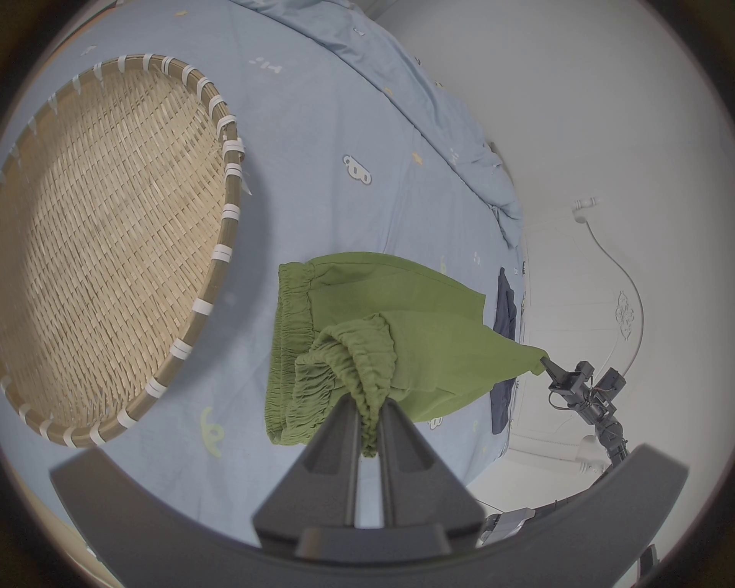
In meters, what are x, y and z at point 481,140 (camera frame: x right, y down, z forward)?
(0.421, -0.570, 0.556)

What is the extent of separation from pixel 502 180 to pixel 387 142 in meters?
0.596

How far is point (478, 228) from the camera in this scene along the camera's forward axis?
53.8cm

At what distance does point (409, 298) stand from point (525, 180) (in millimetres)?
1833

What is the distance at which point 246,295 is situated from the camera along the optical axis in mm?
162

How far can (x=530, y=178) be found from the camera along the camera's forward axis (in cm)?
118.8

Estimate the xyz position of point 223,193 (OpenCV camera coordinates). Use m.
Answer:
(-0.117, -0.081, 0.127)

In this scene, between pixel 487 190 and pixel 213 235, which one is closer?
pixel 213 235

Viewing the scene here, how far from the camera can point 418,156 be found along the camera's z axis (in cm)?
36.7

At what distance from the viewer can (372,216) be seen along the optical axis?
10.46 inches

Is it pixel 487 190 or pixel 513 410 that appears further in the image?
pixel 513 410

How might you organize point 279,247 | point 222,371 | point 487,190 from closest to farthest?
point 222,371 < point 279,247 < point 487,190

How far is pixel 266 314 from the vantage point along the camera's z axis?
0.172m

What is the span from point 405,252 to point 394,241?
27 millimetres

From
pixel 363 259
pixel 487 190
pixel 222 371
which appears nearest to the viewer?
pixel 222 371

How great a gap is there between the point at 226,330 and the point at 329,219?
0.161m

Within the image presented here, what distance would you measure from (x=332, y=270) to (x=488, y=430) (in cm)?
76.0

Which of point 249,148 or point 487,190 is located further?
point 487,190

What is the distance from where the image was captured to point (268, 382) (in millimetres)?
164

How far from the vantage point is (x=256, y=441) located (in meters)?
0.149

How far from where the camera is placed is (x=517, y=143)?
1.020 meters

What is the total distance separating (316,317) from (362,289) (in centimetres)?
6.6

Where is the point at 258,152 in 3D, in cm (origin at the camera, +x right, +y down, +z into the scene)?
(-11.9, -15.4, 16.9)
